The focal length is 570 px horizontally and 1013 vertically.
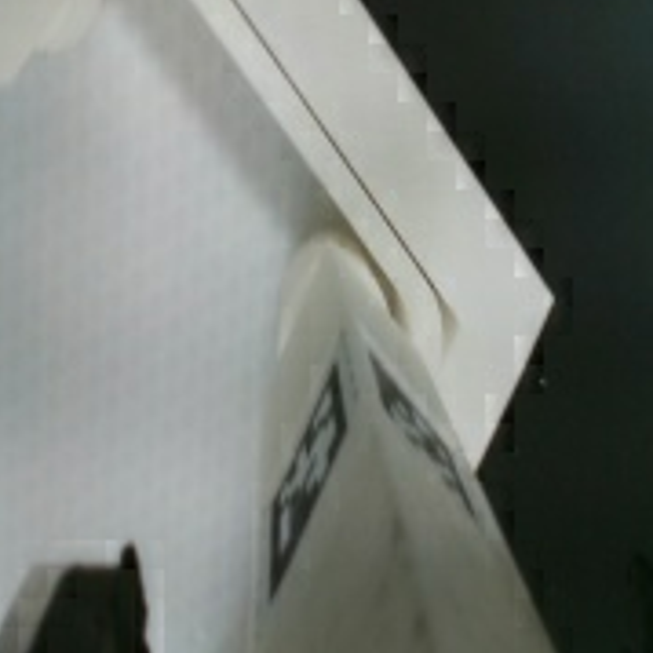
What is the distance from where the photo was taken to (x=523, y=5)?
184 mm

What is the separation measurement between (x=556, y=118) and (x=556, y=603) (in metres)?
0.100

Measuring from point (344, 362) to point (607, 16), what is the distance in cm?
13.6

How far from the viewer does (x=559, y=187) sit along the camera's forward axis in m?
0.193

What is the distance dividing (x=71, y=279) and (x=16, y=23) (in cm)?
6.1

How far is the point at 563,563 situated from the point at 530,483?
0.023 meters

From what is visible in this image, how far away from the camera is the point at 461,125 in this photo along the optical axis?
0.187 metres

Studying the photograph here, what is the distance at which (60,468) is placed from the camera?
0.619 feet

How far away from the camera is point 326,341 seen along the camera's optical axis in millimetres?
111

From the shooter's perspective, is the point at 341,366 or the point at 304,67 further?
the point at 304,67

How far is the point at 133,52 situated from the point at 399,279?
88 mm

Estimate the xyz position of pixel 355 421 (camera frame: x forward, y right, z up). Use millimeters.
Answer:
(90, 5, -8)

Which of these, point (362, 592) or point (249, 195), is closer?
point (362, 592)

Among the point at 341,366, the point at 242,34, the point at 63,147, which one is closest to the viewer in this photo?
the point at 341,366

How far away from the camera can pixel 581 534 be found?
0.693 feet

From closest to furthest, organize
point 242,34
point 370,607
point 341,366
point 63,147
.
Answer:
point 370,607 → point 341,366 → point 242,34 → point 63,147

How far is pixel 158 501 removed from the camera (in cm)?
19.3

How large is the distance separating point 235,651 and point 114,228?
0.090 m

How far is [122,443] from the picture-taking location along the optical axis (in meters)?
0.189

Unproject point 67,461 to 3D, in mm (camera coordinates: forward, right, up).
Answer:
(189, -83, -24)

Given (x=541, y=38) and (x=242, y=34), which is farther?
(x=541, y=38)

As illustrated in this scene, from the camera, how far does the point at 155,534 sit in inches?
7.65

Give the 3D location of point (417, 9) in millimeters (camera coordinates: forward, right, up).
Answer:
(181, 29, 57)
